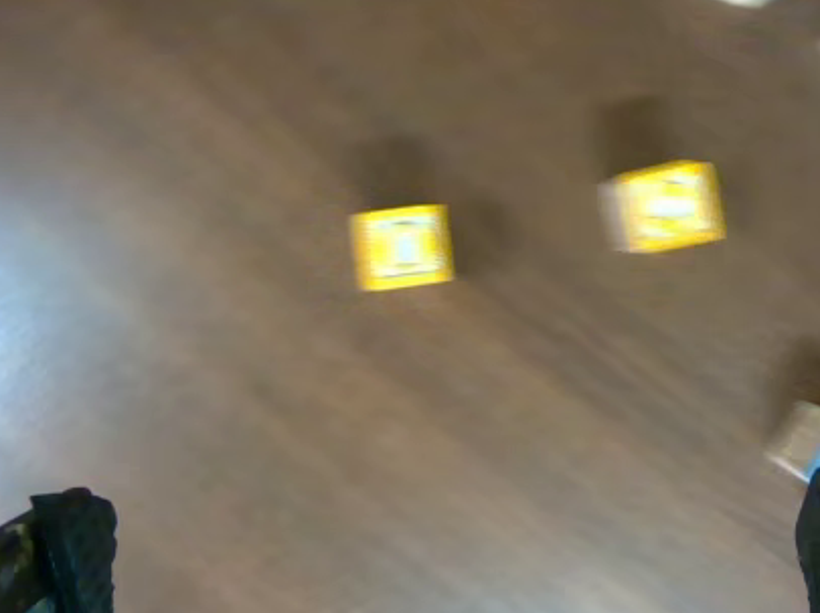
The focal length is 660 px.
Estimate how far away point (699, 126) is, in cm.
28.2
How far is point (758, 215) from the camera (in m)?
0.283
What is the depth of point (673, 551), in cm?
29.2
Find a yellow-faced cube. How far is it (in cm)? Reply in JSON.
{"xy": [401, 235], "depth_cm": 25.6}
